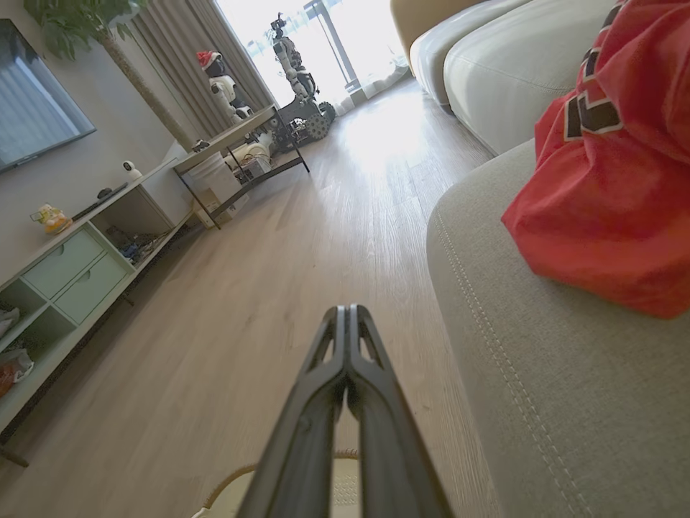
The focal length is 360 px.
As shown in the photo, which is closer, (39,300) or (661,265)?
(661,265)

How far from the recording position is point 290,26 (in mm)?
3417

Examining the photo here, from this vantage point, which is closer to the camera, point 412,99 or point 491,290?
point 491,290

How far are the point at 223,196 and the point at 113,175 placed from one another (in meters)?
0.751

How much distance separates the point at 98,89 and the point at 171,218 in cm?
124.8

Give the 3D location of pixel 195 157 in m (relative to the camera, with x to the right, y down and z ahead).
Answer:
(-0.890, -0.603, 2.126)

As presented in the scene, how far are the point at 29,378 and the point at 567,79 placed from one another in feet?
6.123

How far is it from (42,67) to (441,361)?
2831 millimetres

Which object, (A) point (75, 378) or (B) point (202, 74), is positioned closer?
(A) point (75, 378)

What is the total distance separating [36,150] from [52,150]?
0.101 metres

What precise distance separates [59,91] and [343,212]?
2.055 metres

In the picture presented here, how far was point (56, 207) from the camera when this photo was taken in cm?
193.7

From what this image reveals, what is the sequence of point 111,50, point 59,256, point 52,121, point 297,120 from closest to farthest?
point 59,256
point 52,121
point 111,50
point 297,120

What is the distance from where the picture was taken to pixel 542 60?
2.306 ft

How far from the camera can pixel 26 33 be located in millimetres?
2128

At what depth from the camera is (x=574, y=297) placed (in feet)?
0.800

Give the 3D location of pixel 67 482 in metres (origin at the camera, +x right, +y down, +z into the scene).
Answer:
(-0.789, 0.634, 0.988)

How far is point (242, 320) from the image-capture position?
122.3cm

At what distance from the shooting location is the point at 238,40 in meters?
3.353

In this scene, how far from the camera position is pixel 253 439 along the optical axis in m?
0.770

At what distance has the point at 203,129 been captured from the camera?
3.619 m

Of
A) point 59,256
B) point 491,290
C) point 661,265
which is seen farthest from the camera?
point 59,256

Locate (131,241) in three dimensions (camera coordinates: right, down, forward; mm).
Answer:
(-1285, -106, 2145)
